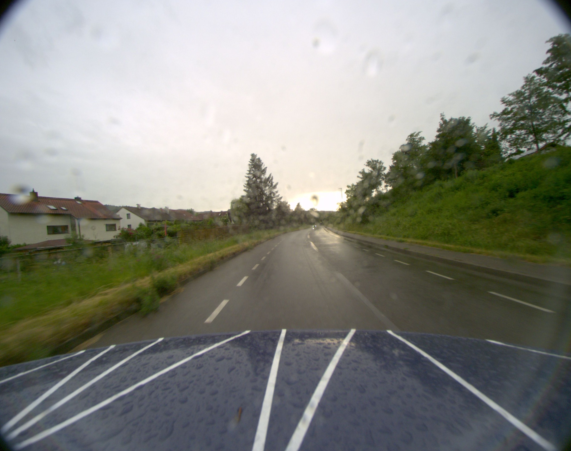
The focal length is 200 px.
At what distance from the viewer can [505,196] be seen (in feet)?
37.5

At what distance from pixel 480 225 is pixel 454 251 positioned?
10.5 feet

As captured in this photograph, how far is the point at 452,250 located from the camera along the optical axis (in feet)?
30.9

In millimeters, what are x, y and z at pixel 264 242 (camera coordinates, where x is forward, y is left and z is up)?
(18718, 1966, -1605)

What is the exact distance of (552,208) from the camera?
29.7ft

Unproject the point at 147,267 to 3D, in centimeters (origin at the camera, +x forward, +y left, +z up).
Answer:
(602, 409, -123)

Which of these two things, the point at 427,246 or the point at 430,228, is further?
the point at 430,228

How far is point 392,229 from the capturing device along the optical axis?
18.9 meters

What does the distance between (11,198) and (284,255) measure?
4031 centimetres

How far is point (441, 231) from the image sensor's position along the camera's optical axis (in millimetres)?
11773

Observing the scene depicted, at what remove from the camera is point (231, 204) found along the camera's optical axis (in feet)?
207

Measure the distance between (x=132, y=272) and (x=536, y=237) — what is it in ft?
47.3

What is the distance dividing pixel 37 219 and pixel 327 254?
3964cm

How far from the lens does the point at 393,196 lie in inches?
1147

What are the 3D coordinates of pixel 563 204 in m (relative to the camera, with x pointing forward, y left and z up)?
(8.58, -11.52, 0.85)

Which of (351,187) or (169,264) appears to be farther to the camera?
(351,187)

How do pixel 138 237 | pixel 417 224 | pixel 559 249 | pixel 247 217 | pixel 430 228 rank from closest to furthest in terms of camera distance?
pixel 559 249
pixel 430 228
pixel 417 224
pixel 138 237
pixel 247 217

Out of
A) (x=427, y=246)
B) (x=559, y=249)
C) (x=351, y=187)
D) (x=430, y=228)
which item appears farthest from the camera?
(x=351, y=187)

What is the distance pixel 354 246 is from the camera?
47.5 ft

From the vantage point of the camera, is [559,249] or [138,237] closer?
[559,249]

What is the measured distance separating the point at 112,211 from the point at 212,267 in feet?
137

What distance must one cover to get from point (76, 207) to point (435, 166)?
55.7 m

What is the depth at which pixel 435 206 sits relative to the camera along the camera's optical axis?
16.0 meters
